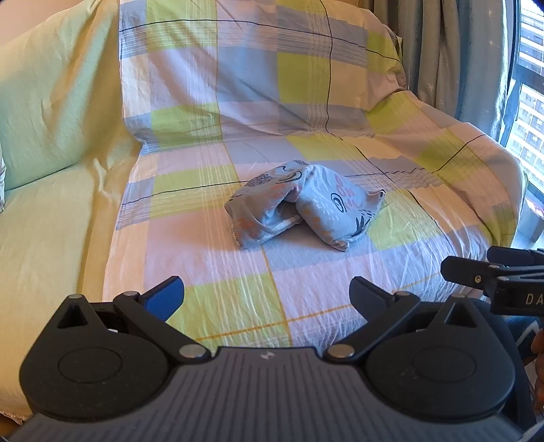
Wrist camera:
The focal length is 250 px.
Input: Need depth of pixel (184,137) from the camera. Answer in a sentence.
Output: Pixel (184,137) has a depth from the camera of 57.9 centimetres.
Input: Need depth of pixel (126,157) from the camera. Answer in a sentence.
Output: Pixel (126,157) has a depth from the camera of 56.9 centimetres.
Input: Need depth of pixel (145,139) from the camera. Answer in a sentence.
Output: Pixel (145,139) has a depth from the camera of 55.6 centimetres.
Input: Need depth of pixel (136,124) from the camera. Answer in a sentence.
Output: Pixel (136,124) has a depth from the camera of 50.5 centimetres.
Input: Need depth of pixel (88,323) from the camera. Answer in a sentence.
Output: Pixel (88,323) has a depth from the camera of 6.1 centimetres.
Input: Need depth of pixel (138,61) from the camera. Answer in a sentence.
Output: Pixel (138,61) has a depth from the camera of 43.0 centimetres.
